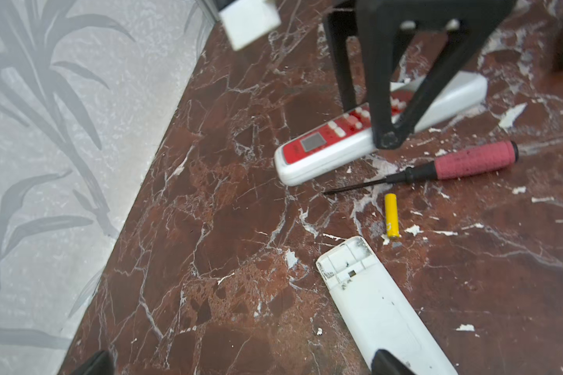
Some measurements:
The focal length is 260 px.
Operator: If this picture were projected onto a translucent screen, which side would the white remote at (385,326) be on for someone watching from behind it: left or right?
Robot: Left
Operator: Suppose the white remote is slid to the left in the camera's view while the gripper stays still. Relative to the gripper, is the white remote moving away from it or toward it?
Robot: Toward it
